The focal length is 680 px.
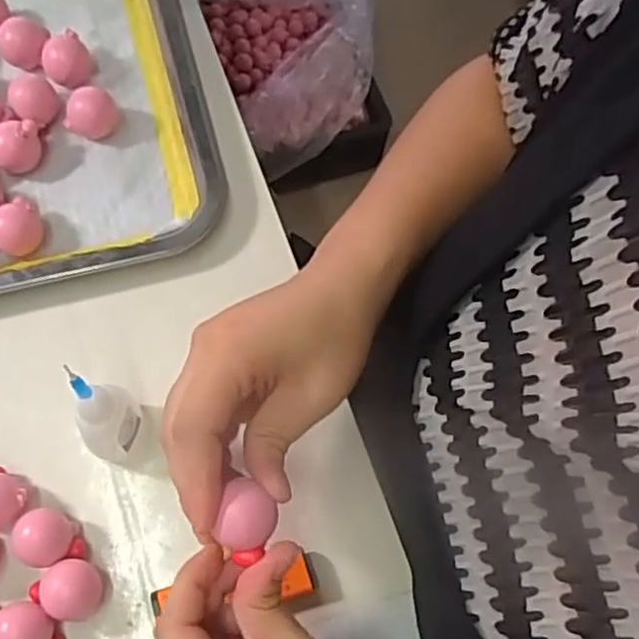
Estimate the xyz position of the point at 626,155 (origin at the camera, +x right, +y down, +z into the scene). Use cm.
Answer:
(10.3, -5.3, 24.9)

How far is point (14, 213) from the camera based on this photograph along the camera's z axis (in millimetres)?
391

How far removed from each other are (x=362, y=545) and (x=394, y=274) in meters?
0.15

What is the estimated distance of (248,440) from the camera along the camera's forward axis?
28.0cm

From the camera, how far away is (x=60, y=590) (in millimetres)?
313

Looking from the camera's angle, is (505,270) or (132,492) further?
(132,492)

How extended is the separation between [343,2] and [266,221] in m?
1.02

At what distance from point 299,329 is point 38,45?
300 millimetres

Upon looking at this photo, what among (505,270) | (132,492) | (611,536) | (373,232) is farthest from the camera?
(132,492)

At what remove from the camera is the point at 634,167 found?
247 millimetres

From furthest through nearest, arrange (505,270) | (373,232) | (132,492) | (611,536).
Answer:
1. (132,492)
2. (373,232)
3. (505,270)
4. (611,536)

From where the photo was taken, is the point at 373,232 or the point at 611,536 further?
the point at 373,232

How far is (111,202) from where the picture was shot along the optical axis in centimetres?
42.3

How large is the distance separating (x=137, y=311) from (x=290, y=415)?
0.506 feet

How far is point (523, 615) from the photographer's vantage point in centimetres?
25.1

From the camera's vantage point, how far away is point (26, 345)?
1.279 feet

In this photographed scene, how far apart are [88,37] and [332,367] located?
0.32 metres

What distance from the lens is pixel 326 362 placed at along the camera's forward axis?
0.28 metres

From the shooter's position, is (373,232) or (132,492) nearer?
(373,232)

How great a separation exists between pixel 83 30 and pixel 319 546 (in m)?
0.38

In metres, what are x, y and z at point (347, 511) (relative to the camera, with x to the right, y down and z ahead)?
(0.014, 0.106, 0.362)

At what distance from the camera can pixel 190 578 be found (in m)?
0.26

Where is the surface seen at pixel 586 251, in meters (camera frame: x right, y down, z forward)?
(0.092, -0.022, 0.252)
